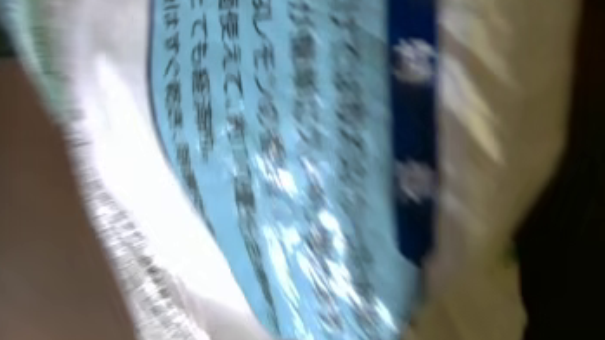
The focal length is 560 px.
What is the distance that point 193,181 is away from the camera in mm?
92

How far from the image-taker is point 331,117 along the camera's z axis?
0.075 metres

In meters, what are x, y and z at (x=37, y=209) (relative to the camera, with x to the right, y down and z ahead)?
(-0.130, 0.020, 0.298)

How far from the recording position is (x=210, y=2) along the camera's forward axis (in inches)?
3.41

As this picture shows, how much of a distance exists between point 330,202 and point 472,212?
19mm

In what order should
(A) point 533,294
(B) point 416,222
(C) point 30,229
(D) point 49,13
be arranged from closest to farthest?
(B) point 416,222 < (A) point 533,294 < (D) point 49,13 < (C) point 30,229

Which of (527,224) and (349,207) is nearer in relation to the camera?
(349,207)

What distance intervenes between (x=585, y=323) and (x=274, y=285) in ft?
0.181

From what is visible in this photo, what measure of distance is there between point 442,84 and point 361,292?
1.15 inches

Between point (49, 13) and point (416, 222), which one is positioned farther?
point (49, 13)

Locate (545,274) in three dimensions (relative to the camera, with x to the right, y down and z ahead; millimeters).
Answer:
(45, 19, 97)

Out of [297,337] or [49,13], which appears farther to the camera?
[49,13]

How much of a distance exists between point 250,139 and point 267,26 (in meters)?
0.016

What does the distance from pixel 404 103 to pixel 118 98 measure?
0.062 meters

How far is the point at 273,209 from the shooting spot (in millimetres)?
82

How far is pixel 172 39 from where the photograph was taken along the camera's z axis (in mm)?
93

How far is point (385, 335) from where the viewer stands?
0.073m

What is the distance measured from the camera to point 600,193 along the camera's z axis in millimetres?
90

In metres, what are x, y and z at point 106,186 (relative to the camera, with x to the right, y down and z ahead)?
(-0.040, 0.004, 0.124)

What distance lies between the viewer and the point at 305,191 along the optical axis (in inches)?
3.06

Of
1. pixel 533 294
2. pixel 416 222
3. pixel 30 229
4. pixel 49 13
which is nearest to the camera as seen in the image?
pixel 416 222

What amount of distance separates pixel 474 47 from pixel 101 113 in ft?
0.252

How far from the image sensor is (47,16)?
15.0 centimetres
